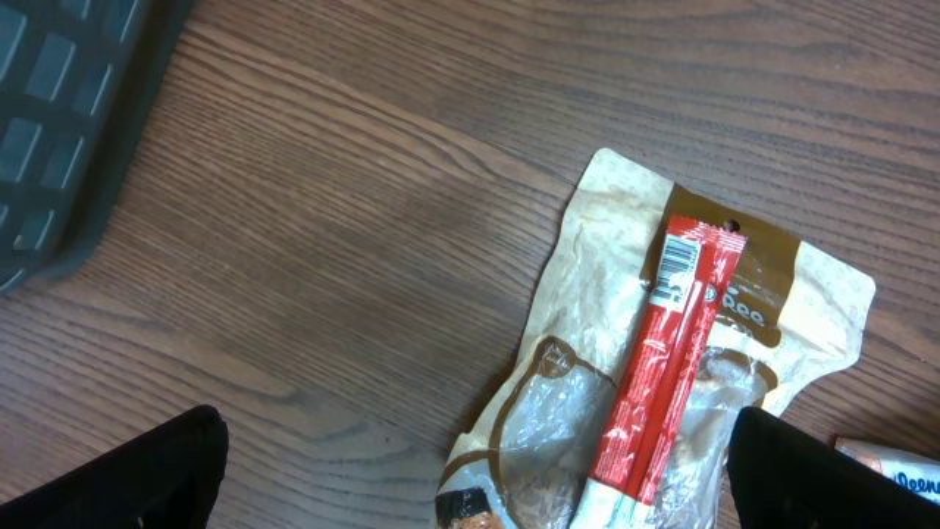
1. Find the depth of the brown snack bag at <785, 338>. (in m) No need to be exact. Answer in JSON.
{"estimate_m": 0.22}
2. With respect to the gripper, is the red stick pack at <702, 249> located on the left or on the right? Answer in JSON.
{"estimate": "right"}
3. I need to center on the brown snack bag at <785, 338>. Shift left or right? Answer in JSON.
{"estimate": "right"}
